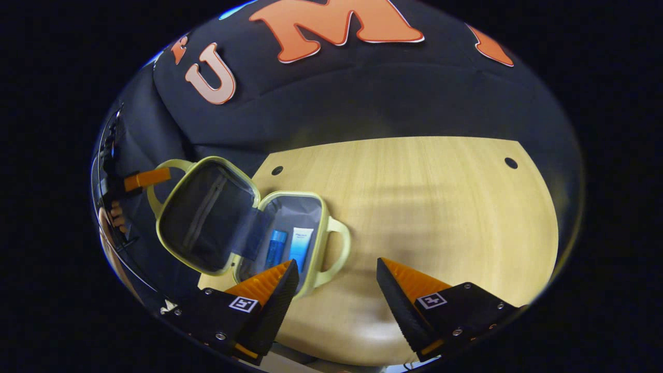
Distance of the tubes @ <300, 247> from the lens? Answer in a sentence.
Measured from the camera, the tubes @ <300, 247> are 36.3 centimeters away.
distance from the tubes @ <300, 247> to the surface at <256, 261>? Answer in a sentence.
The segment joining the tubes @ <300, 247> and the surface at <256, 261> has a length of 13.5 centimeters.
What is the distance between the camera and the surface at <334, 145>? Answer in a sentence.
The z-distance from the camera to the surface at <334, 145> is 61.5 centimeters.
How far into the scene is the surface at <378, 303>, counting from the camera? Answer in a sentence.
The surface at <378, 303> sits 24.4 centimeters from the camera.
the surface at <414, 261> or the surface at <256, 261> nearer to camera
Answer in a sentence.
Looking at the surface at <414, 261> and the surface at <256, 261>, the camera sits closer to the surface at <414, 261>.
Please determine how far apart the surface at <414, 261> and the surface at <334, 145> are. Reply in plain English.
Straight-line distance, the surface at <414, 261> to the surface at <334, 145>: 51.8 centimeters.
what depth is the surface at <267, 255> at
Answer in a sentence.
By my estimate, the surface at <267, 255> is 36.5 centimeters from the camera.
Please estimate how far the surface at <378, 303> lies from the surface at <303, 75>. Answer in a sentence.
Measured in 3D, the distance from the surface at <378, 303> to the surface at <303, 75> is 61.4 centimeters.
